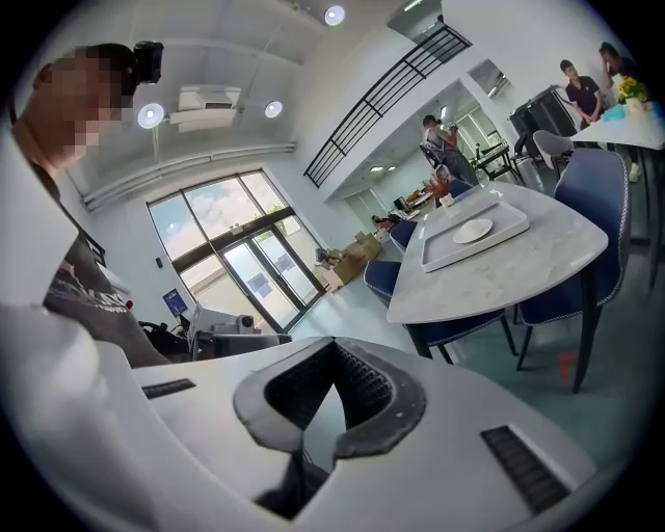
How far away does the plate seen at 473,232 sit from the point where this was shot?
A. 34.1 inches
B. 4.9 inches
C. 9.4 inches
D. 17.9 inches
D. 17.9 inches
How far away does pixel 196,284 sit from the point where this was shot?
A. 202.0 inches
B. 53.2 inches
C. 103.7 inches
C. 103.7 inches
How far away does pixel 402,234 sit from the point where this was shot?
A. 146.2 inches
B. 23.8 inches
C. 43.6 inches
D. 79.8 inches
C. 43.6 inches
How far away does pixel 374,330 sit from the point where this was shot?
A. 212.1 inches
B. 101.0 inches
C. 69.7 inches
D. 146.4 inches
C. 69.7 inches
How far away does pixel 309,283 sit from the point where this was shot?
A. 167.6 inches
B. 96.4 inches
A. 167.6 inches
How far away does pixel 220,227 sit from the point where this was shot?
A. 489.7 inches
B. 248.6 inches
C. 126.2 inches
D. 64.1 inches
C. 126.2 inches
